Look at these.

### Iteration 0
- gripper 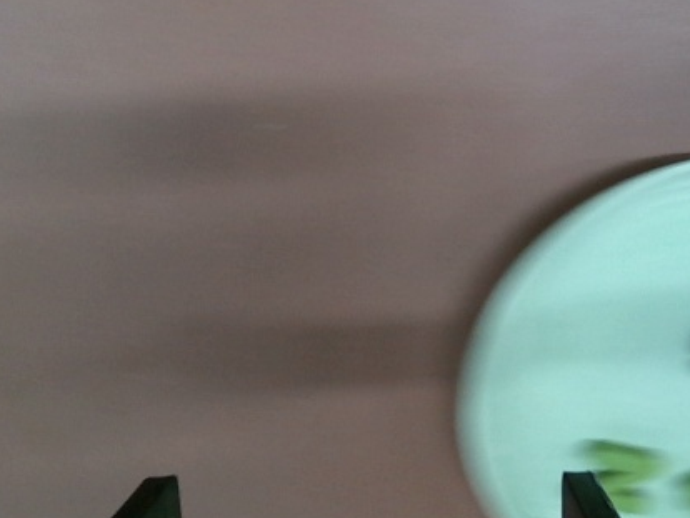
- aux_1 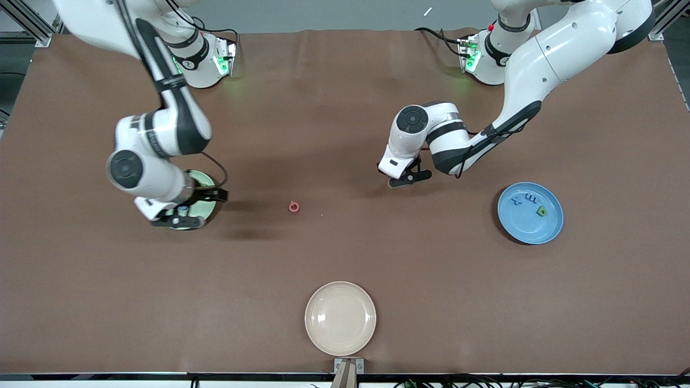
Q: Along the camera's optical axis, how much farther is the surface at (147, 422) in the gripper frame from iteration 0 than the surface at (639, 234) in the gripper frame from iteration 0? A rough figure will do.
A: 6 centimetres.
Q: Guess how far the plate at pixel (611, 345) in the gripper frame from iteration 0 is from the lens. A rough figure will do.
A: 26 centimetres.

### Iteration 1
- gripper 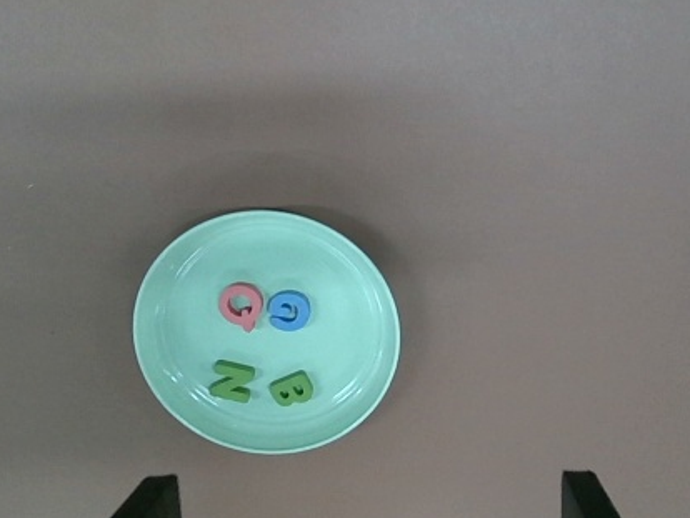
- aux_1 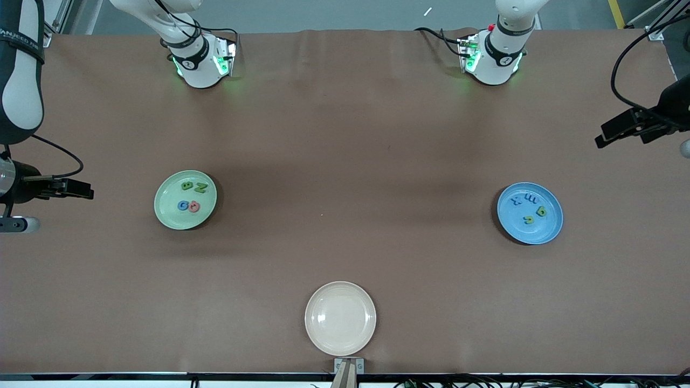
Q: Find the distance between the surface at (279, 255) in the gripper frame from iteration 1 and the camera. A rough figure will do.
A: 49 centimetres.
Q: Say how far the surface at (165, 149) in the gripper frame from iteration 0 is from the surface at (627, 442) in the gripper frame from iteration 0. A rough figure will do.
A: 23 centimetres.
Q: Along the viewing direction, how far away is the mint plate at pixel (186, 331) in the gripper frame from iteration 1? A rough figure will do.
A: 52 centimetres.
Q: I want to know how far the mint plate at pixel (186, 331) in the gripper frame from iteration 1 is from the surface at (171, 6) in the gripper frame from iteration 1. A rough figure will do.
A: 24 centimetres.
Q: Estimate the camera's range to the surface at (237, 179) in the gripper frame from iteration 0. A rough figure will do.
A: 26 centimetres.
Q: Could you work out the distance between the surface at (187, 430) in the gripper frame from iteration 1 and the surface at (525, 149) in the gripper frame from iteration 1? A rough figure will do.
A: 35 centimetres.
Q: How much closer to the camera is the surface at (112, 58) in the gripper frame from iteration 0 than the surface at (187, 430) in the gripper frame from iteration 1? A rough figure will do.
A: 30 centimetres.
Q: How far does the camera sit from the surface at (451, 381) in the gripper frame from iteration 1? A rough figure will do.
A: 52 centimetres.
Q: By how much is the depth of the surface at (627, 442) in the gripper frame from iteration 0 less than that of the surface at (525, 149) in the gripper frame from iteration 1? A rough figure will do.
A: 19 centimetres.
